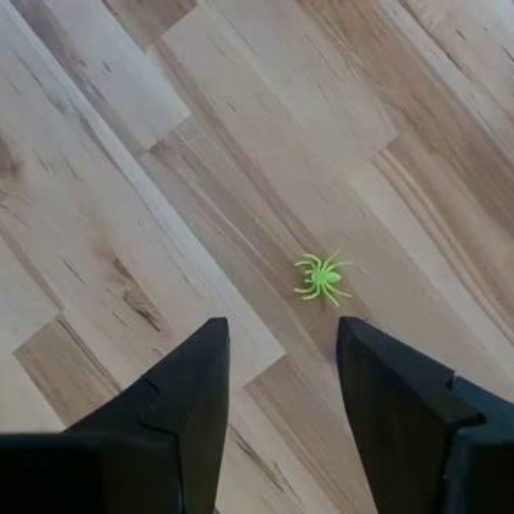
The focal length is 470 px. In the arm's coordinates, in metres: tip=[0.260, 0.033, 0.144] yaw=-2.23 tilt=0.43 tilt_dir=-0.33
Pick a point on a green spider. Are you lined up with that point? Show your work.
Green spider: at (323, 277)
Going straight down, the gripper lands at: (303, 303)
Error right in the picture: about 0.010 m
Error up in the picture: about 0.014 m
Picture right, in the arm's axes = (cos(yaw), sin(yaw)) = (cos(-2.23), sin(-2.23)) = (-0.612, -0.790)
Picture up, in the arm's axes = (-sin(yaw), cos(yaw)) = (0.790, -0.612)
Move = error right * picture right + error up * picture up = 0.010 * (-0.612, -0.790) + 0.014 * (0.790, -0.612) = (0.005, -0.016) m
New position = tip + move = (0.260, 0.033) + (0.005, -0.016) = (0.265, 0.017) m
Length of the move = sqrt(0.005^2 + (-0.016)^2) = 0.017 m
Lined up (within 0.02 m)? 0.017 < 0.02, so yes
